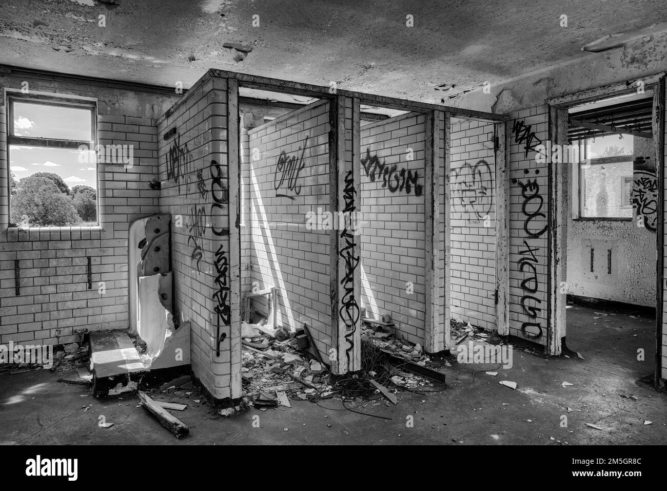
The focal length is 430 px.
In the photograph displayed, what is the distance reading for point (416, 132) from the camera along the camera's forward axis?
17.0 feet

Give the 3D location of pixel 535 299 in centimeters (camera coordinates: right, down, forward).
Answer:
(260, 69, 548)

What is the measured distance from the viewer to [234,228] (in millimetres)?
3809

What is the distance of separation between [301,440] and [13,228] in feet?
14.4

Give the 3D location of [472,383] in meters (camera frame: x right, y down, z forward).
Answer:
(1.46, 1.45, 4.48)

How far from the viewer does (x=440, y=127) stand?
5.01m

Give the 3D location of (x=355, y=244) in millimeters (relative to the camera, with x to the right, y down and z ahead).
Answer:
(232, -8, 4434)

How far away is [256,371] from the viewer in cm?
466

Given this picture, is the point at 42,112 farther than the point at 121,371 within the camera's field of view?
Yes

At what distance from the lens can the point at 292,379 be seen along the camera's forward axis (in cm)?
450

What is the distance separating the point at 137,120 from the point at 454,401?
205 inches

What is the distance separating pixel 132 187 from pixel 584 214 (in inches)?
326

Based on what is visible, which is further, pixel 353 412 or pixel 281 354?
pixel 281 354

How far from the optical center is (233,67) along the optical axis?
17.2 feet

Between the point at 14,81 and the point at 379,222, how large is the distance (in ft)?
15.8

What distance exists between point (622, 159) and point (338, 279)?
22.3 ft

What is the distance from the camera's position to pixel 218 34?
421 centimetres

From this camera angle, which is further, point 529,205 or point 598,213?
point 598,213

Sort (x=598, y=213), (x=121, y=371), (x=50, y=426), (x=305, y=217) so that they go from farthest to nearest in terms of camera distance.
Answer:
(x=598, y=213) > (x=305, y=217) > (x=121, y=371) > (x=50, y=426)

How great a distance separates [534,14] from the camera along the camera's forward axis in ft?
12.5

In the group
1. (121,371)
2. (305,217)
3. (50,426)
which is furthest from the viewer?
(305,217)

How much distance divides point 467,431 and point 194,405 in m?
2.43

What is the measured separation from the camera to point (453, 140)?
650cm
